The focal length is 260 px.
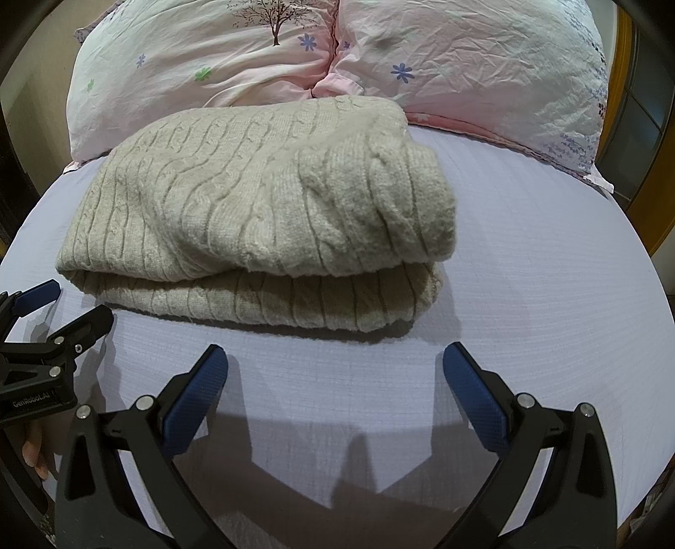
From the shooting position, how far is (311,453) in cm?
10.5

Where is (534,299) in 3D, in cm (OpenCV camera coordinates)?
(14.3, 1.5, 14.7)

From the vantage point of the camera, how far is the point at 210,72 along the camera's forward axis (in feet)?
0.66

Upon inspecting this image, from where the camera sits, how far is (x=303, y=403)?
0.384ft

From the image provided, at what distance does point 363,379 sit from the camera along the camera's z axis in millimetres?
123

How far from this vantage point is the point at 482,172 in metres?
0.22

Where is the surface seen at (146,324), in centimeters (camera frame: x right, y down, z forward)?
(-12.4, 3.0, 13.5)

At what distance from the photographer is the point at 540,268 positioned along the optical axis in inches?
6.35

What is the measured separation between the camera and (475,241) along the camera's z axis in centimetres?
17.3

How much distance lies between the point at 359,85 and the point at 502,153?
190mm

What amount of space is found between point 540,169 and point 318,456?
1.249ft

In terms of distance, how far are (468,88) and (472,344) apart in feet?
0.89

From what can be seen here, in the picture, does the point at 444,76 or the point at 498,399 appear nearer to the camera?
the point at 498,399

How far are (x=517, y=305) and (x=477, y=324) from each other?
0.130 feet

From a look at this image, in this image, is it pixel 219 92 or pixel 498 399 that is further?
pixel 219 92

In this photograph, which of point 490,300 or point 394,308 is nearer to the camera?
point 394,308

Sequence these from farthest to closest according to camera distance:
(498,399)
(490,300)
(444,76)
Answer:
(444,76) → (490,300) → (498,399)

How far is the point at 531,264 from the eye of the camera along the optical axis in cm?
16.4

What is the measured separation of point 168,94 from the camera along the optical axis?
0.21 meters

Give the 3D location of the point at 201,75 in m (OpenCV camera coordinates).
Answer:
(-0.155, -0.233, 0.201)

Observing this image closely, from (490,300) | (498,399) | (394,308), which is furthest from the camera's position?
(490,300)

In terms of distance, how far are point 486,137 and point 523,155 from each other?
2.34 inches
